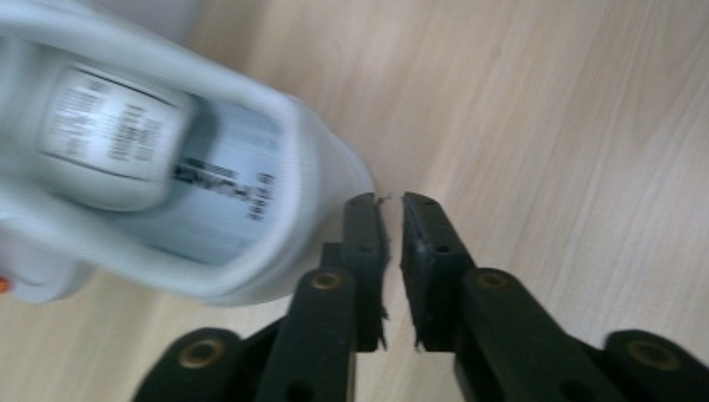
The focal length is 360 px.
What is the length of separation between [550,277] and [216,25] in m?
0.232

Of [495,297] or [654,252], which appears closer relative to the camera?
[495,297]

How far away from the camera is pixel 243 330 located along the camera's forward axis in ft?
0.651

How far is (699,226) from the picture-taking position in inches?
6.74

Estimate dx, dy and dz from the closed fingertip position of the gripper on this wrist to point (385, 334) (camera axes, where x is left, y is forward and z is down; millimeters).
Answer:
(-6, 75, 61)

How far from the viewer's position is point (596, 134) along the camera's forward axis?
7.13 inches

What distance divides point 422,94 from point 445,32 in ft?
0.120

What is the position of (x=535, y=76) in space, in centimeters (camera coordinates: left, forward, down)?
(-9.4, 18.7, -6.5)

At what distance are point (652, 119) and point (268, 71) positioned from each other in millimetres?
202

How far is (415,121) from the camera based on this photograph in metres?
0.194

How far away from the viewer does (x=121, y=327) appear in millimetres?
208

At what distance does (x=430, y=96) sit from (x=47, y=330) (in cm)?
26.0

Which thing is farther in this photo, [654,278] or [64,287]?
[64,287]

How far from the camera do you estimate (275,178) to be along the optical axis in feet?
0.497

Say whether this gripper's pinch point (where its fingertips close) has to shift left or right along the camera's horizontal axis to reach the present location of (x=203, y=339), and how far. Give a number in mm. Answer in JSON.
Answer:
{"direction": "left", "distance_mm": 33}

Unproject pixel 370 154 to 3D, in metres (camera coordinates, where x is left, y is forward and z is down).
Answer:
(-0.008, 0.196, -0.025)

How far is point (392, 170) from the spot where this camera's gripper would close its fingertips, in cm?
8.5

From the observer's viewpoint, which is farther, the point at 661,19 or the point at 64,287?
the point at 64,287

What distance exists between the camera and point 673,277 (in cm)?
17.2

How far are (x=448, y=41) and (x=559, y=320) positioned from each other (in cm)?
15.5

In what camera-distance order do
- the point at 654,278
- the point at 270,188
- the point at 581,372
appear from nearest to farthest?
the point at 581,372
the point at 270,188
the point at 654,278

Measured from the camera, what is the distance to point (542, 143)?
184 millimetres

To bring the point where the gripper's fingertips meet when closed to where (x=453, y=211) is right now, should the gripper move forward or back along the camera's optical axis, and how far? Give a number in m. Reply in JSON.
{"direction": "forward", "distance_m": 0.075}

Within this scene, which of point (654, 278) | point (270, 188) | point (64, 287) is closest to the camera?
point (270, 188)

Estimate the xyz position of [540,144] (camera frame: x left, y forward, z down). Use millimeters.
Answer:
(-95, 184, -29)

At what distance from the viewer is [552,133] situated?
0.184 m

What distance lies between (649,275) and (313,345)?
7.53 inches
